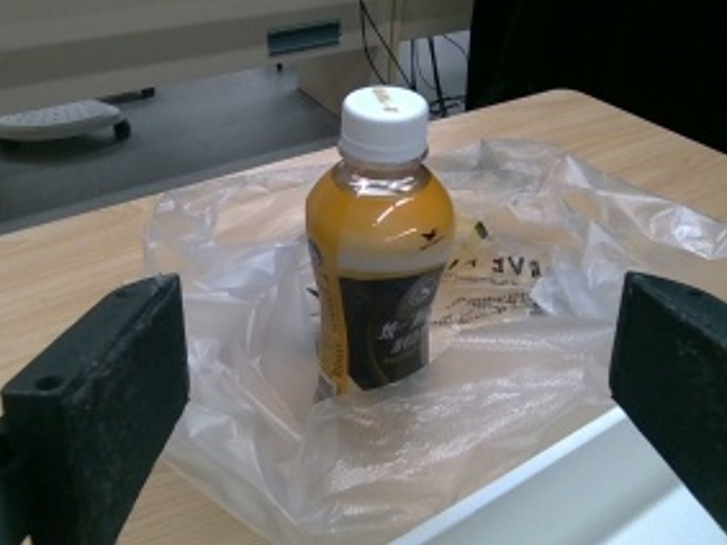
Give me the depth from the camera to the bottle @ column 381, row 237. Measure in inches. Somewhere near 8 inches.
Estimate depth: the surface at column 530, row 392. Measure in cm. Estimated at 19 centimetres.
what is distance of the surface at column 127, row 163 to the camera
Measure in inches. It's 66 inches away.
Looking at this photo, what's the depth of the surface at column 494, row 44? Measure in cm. Maybe 146 centimetres.
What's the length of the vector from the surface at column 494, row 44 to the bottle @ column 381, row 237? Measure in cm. Close to 143 centimetres.
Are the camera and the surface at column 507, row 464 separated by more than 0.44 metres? no
